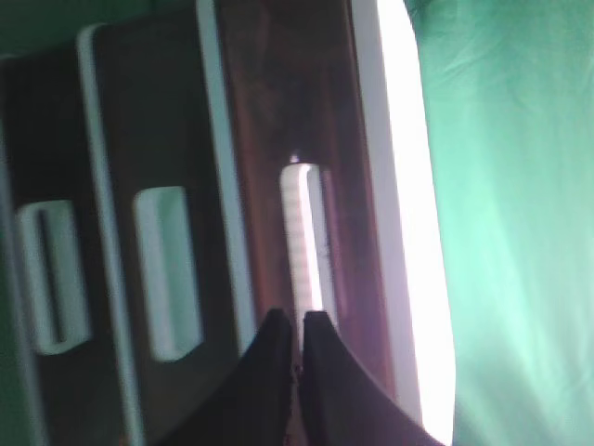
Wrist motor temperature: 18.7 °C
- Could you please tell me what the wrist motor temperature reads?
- It reads 18.7 °C.
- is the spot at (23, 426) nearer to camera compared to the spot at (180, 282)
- nope
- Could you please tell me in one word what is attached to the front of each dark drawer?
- Handle
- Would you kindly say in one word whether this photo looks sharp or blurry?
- Blurry
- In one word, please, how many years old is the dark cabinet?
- Unknown
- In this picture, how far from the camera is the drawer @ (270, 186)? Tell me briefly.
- That's 0.273 meters.
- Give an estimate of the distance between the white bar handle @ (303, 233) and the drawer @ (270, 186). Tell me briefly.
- It comes to 0.047 meters.
